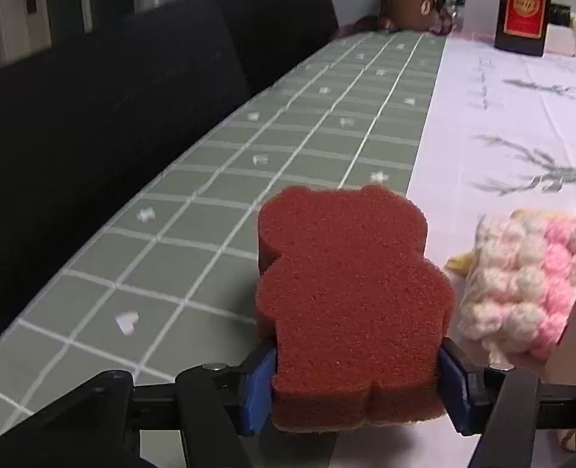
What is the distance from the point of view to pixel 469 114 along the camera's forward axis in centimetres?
45.7

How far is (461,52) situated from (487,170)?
0.462 meters

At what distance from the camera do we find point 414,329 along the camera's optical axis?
0.463ft

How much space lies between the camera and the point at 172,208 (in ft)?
1.080

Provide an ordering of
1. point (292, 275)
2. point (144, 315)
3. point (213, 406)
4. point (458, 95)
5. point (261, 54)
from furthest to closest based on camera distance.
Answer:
point (261, 54)
point (458, 95)
point (144, 315)
point (292, 275)
point (213, 406)

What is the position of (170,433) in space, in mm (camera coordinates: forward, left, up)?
(180, 54, -85)

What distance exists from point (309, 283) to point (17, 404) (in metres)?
0.167

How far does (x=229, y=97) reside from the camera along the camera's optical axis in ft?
1.617

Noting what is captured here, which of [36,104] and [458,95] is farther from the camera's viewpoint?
[458,95]

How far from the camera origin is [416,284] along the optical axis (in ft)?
0.503

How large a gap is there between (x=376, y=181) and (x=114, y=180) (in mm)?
215

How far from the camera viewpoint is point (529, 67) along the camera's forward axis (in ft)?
2.104

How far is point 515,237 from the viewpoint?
209 millimetres

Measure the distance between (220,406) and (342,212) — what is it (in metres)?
0.110

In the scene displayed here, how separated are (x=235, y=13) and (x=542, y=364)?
52.9 centimetres

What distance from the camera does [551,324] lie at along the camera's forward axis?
17.5 centimetres

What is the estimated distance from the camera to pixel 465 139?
40.3 cm

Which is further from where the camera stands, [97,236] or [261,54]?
[261,54]

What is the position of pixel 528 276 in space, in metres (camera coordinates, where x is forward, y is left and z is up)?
(0.187, -0.109, -0.020)

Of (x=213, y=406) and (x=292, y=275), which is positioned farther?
(x=292, y=275)

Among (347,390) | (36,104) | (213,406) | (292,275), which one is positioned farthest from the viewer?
(36,104)

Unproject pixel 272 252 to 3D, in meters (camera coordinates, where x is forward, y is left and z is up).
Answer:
(0.174, 0.006, -0.007)

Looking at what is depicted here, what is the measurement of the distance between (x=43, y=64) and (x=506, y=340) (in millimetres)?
382
